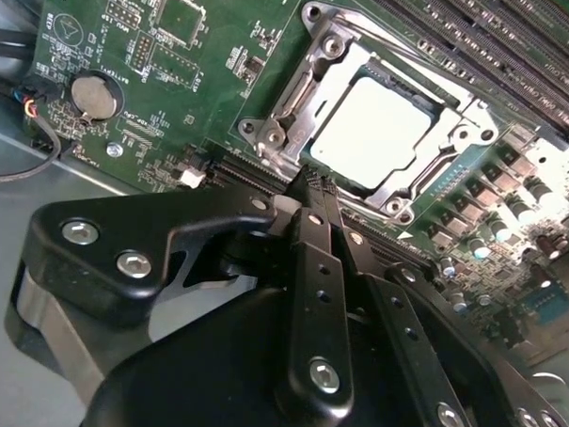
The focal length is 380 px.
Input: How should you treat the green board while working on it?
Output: Hold it gently by its edges and avoid pressing on or scraping the small components.
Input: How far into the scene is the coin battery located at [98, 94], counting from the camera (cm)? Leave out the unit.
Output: 16.5
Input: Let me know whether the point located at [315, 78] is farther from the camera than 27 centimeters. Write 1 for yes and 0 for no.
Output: 0
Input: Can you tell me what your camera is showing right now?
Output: A black gripper with silver screws is reaching over a green circuit board that has a processor socket in a metal frame, a round coin cell battery and rows of dark slots.
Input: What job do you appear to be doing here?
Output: Working on a computer motherboard
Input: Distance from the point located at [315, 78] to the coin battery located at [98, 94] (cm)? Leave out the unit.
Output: 9.6
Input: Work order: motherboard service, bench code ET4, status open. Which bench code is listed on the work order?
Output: The bench code listed is ET4.
